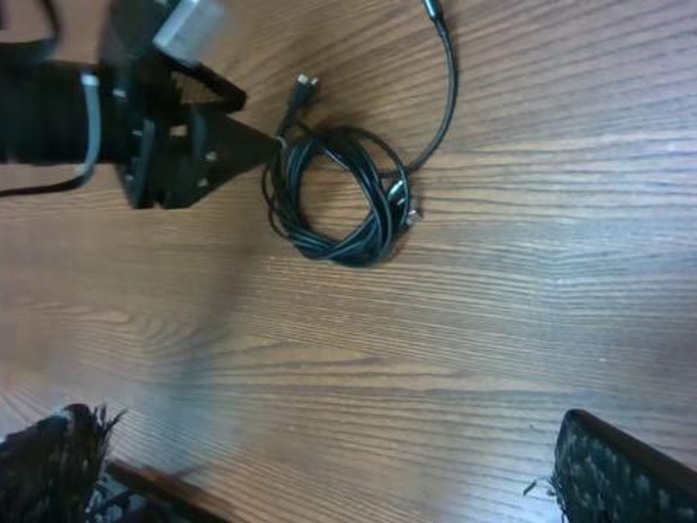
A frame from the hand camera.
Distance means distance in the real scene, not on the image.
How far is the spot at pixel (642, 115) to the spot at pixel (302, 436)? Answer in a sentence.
The spot at pixel (642, 115) and the spot at pixel (302, 436) are 0.367 m apart.
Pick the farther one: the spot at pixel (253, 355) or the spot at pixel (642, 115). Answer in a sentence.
Measured from the camera, the farther of the spot at pixel (253, 355) and the spot at pixel (642, 115) is the spot at pixel (253, 355).
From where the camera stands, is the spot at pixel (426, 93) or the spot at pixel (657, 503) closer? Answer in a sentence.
Between the spot at pixel (426, 93) and the spot at pixel (657, 503), the lens is nearest to the spot at pixel (657, 503).
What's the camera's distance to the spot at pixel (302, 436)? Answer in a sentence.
The spot at pixel (302, 436) lies at roughly 0.438 m from the camera.
